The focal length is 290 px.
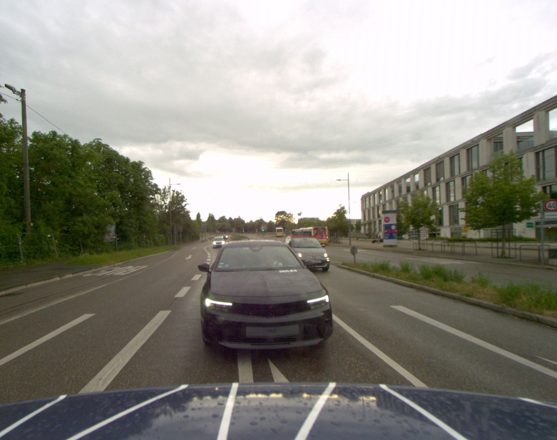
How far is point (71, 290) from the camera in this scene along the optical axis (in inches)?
352

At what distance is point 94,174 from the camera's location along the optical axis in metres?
28.3

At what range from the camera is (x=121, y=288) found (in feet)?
30.4

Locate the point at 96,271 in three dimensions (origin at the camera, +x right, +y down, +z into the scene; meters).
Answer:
(-10.11, 2.83, 14.34)

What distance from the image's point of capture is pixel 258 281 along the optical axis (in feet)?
14.2

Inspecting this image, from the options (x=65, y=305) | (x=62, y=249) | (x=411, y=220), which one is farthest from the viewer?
(x=411, y=220)

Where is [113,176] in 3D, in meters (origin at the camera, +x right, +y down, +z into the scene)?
(-19.09, -4.96, 30.81)

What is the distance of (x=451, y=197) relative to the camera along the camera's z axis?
5331 cm

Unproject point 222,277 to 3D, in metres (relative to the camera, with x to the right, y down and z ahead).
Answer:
(-0.95, 0.94, 4.49)

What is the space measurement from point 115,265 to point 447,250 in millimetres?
26712

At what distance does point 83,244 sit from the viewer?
2217 centimetres

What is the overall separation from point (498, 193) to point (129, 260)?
24583 millimetres

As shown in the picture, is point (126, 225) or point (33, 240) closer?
point (33, 240)

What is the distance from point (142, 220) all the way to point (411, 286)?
34.9 m

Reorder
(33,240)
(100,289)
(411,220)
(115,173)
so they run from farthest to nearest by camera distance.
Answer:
1. (115,173)
2. (411,220)
3. (33,240)
4. (100,289)

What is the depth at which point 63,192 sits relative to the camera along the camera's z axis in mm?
20194

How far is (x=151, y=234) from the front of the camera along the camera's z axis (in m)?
42.0

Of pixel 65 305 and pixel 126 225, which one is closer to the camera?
pixel 65 305

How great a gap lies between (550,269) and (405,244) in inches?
895

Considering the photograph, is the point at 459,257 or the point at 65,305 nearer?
the point at 65,305

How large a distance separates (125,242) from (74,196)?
10.8 meters

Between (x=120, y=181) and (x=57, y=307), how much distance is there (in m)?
27.9

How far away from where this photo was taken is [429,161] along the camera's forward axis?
60.1m
